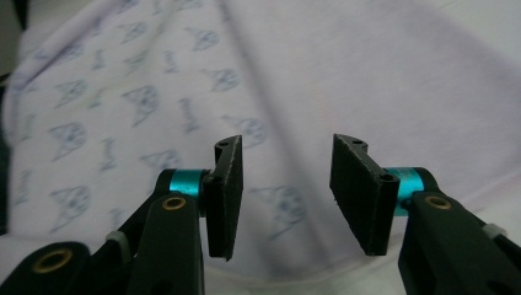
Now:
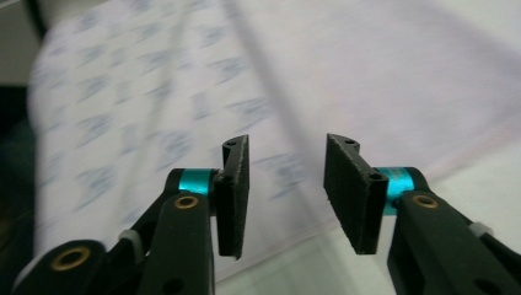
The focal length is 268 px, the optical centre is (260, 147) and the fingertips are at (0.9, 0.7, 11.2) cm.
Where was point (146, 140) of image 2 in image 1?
[129, 155]
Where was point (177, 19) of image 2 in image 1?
[166, 16]
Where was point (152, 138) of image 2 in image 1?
[136, 153]
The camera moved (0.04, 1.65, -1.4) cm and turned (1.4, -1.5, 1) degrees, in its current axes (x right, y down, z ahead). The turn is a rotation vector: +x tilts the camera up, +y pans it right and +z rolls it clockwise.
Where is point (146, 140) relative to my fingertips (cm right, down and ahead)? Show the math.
Match in image 1: (129, 155)
Lens distortion: small
With the camera's turn undone = (129, 155) rotated by (-1.4, 1.5, -1) degrees = (138, 164)
Disparity in y = 164 - 140 = 24 px
Pixels from centre = 164 - 147 = 17 px
Depth = (focal length * move down - pixels from centre * move ahead) / disparity = (268 * 1.65 - 17 * (-1.4)) / 24 = (442.2 - (-23.8)) / 24 = 466 / 24 = 19.4 cm
Right of the camera = (x - centre x) * depth / focal length = (146 - 260) * 19.4 / 268 = -8.3 cm
Down from the camera = (y - centre y) * depth / focal length = (140 - 147) * 19.4 / 268 = -0.5 cm
From the fingertips = (right, down, depth) - fingertips = (-8.3, -0.5, 19.4) - (0.9, 0.7, 11.2) = (-9.2, -1.2, 8.2) cm
Between the fingers? no
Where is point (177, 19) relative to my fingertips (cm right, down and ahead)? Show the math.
Match in image 1: (166, 16)
Lens distortion: small
With the camera's turn undone = (166, 16) rotated by (-1.4, 1.5, -1) degrees = (173, 27)
Disparity in y = 27 - 19 = 8 px, too small to triangulate
Depth by eye ~ 27.6 cm
Right of the camera = (x - centre x) * depth / focal length = (177 - 260) * 27.6 / 268 = -8.5 cm
Down from the camera = (y - centre y) * depth / focal length = (19 - 147) * 27.6 / 268 = -13.2 cm
From the fingertips = (right, down, depth) - fingertips = (-8.5, -13.2, 27.6) - (0.9, 0.7, 11.2) = (-9.4, -13.9, 16.4) cm
Between the fingers? no
